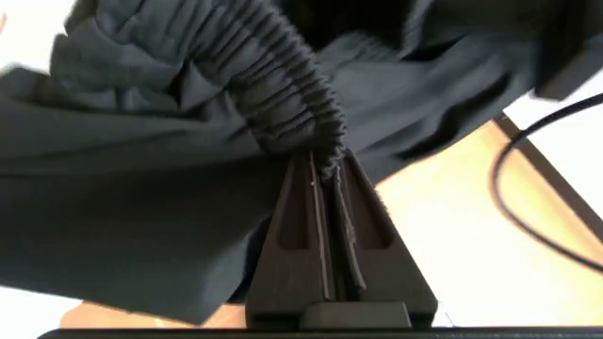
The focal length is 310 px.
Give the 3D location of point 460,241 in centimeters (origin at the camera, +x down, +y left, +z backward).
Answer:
(31.0, -67.6, -127.1)

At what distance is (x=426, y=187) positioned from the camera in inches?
52.58

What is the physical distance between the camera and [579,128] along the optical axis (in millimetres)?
1119

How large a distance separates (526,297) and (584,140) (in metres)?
0.644

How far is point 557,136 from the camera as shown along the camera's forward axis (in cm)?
120.9

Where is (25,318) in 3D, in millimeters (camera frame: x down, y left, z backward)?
(200, 359, -400)

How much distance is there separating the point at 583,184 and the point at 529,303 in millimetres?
528

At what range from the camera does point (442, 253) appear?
125.1 cm

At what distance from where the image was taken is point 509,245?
50.20 inches

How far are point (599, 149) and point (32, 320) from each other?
1625 mm

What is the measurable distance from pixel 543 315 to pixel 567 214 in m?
0.457

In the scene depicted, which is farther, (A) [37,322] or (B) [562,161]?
(B) [562,161]

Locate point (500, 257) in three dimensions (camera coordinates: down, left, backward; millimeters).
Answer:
(375, -840, -1258)

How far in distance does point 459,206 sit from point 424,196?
15.7 centimetres

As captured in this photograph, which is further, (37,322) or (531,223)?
(531,223)

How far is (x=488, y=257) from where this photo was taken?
125.6cm

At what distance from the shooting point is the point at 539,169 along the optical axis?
135.7cm

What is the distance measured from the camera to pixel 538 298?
3.988ft

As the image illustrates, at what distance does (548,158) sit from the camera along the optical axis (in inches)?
50.88

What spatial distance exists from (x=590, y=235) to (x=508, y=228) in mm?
356
